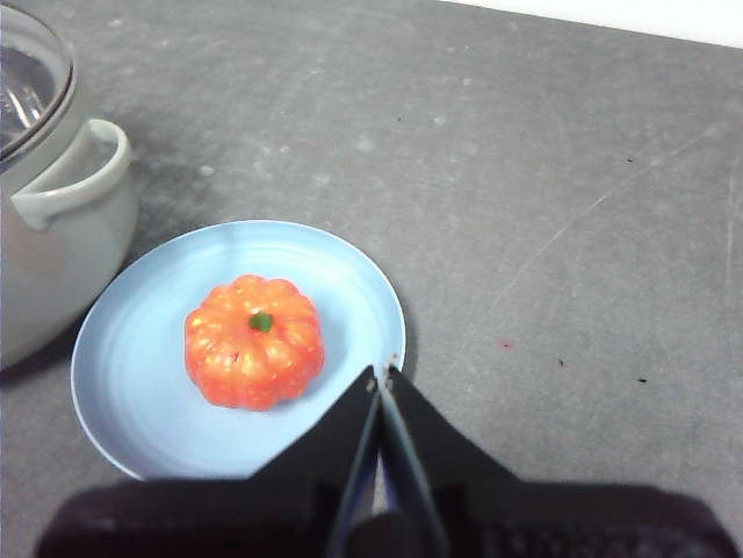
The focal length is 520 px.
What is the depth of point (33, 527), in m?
0.273
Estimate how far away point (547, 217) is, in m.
0.442
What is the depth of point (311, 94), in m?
0.541
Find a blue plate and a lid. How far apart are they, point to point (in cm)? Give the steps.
Blue plate: pixel (141, 407), depth ≈ 31.2 cm
Lid: pixel (35, 58), depth ≈ 33.6 cm
Difference across the image ≈ 23.2 cm
Depth difference = 33.6 - 31.2 = 2.4 cm
Distance = √(difference across the image² + depth difference²) = √(23.2² + 2.4²) = 23.3 cm
